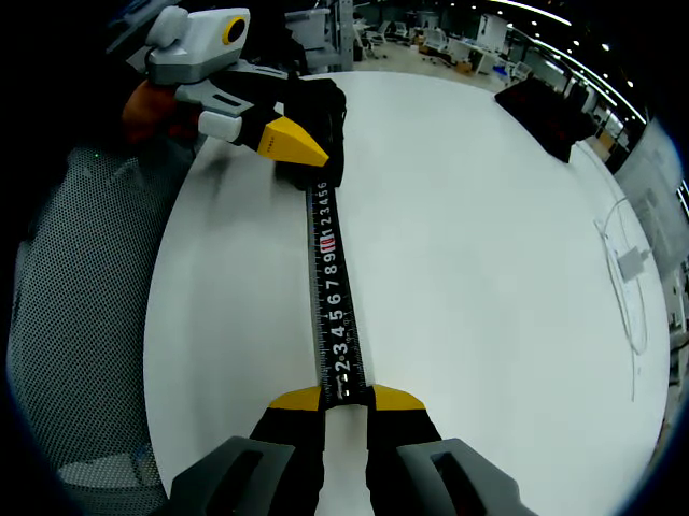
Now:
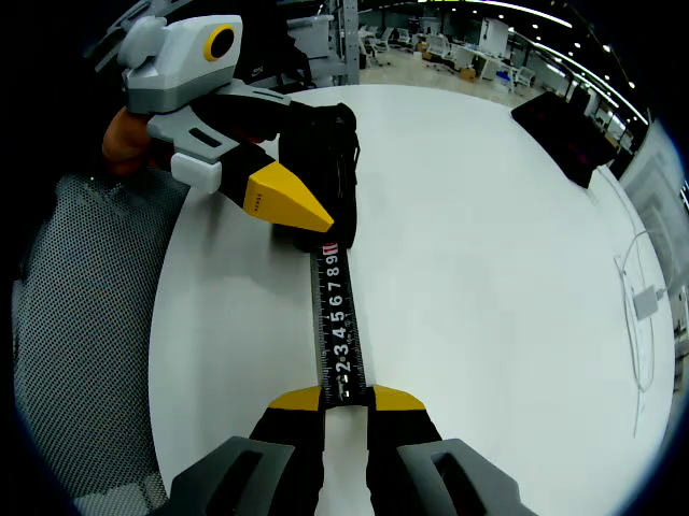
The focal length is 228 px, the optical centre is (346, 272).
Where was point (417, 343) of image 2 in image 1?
[398, 259]
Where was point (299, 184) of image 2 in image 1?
[302, 130]
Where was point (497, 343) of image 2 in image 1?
[475, 267]
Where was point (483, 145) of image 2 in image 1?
[463, 120]
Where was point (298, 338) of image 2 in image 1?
[293, 254]
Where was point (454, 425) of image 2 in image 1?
[440, 339]
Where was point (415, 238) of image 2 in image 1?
[395, 181]
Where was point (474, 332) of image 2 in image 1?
[451, 255]
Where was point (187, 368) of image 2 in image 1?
[188, 293]
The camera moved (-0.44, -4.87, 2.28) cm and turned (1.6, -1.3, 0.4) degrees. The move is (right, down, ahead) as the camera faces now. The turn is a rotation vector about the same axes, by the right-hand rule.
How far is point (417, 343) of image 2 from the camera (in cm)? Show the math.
Same point in image 1: (398, 259)
Lens distortion: small
With the camera's turn undone = (398, 259) rotated by (-1.6, 1.3, -0.4) degrees = (403, 265)
Shift in y = 265 - 343 = -78 px
Pixels from centre = 265 - 272 = -7 px
Depth = (focal length * move down - pixels from centre * move ahead) / shift = (228 * (-4.87) - (-7) * 2.28) / (-78) = (-1110.36 - (-15.96)) / (-78) = -1094.4 / (-78) = 14.0 cm
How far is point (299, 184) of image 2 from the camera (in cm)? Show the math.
Same point in image 1: (302, 130)
Lens distortion: too large to triangulate
Depth ~ 11.4 cm
